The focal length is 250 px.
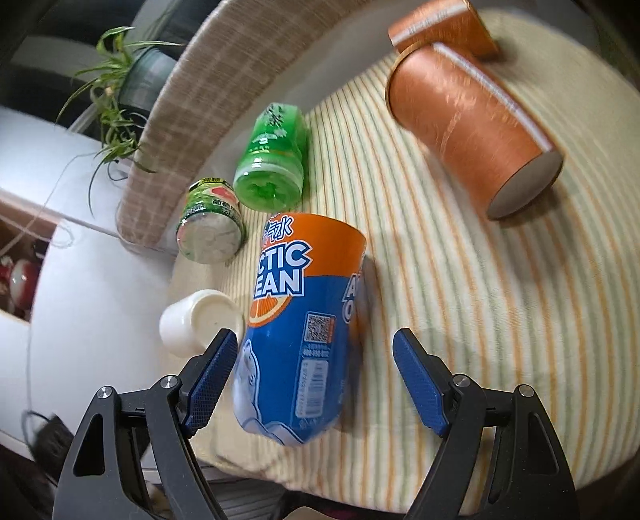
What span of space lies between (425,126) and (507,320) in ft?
0.318

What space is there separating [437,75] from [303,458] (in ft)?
0.788

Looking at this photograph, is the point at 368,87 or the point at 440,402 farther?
the point at 368,87

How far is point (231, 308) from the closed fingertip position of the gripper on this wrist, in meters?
0.126

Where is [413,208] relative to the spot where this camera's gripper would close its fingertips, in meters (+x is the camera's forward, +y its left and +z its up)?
(0.009, -0.058, 0.071)

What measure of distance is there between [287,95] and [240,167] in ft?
0.550

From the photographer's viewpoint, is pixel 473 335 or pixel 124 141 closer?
pixel 473 335

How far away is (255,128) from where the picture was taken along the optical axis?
0.222m

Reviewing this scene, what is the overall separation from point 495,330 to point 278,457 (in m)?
0.181

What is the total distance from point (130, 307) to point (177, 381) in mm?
581

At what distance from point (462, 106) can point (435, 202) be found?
0.066 meters

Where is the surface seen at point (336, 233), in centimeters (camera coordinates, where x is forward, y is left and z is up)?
(12.0, -1.0, 1.6)

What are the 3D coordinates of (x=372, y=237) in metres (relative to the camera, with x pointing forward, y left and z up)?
(0.155, -0.036, 0.019)

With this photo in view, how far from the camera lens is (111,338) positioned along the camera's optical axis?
1.352ft

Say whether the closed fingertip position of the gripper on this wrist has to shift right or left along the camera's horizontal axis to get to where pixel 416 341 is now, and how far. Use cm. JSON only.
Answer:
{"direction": "right", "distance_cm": 4.2}

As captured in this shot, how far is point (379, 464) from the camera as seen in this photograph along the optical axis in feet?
0.338

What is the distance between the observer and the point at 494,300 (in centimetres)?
9.3

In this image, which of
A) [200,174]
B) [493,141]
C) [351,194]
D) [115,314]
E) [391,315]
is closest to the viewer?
[493,141]

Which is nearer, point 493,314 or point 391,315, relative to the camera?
point 493,314

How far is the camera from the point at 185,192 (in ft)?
1.356

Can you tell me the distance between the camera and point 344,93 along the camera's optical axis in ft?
0.750

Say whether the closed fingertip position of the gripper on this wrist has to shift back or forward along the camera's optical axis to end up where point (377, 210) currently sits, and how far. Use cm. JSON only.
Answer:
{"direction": "forward", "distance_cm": 2.8}

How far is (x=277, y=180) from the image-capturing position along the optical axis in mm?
192

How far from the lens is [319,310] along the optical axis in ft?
0.368

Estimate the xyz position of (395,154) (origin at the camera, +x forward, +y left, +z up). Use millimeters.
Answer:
(159, -57, 81)

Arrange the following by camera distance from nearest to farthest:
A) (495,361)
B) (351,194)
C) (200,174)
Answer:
(495,361) → (351,194) → (200,174)

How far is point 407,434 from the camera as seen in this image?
0.101m
